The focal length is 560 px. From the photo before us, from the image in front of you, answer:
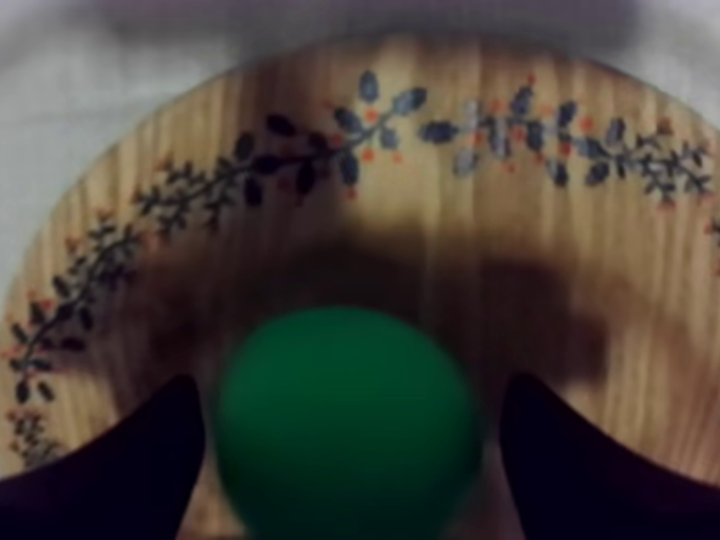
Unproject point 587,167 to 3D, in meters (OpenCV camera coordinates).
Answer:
(0.056, -0.026, 0.129)

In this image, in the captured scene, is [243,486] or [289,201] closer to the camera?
[243,486]

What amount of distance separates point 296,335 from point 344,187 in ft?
0.131

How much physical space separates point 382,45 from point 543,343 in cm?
9.0

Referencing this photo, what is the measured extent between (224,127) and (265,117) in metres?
0.010

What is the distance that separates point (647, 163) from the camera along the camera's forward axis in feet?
0.416

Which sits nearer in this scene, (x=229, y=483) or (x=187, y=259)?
(x=229, y=483)

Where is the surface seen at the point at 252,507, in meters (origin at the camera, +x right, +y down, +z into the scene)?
(-0.023, 0.051, 0.110)

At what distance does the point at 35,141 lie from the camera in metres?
0.141

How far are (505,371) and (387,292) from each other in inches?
1.60

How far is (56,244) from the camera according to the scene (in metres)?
0.141

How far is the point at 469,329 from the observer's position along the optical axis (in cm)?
14.8

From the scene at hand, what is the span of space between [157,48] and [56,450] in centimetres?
13.1

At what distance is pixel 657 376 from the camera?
0.146 metres

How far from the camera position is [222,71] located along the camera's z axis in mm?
135

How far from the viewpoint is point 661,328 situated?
14.1cm

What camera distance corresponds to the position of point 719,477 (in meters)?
0.153

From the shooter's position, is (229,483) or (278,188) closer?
(229,483)

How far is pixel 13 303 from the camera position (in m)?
0.146

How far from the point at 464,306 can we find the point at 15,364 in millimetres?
139

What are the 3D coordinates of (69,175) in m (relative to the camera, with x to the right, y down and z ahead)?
(-0.083, -0.027, 0.143)
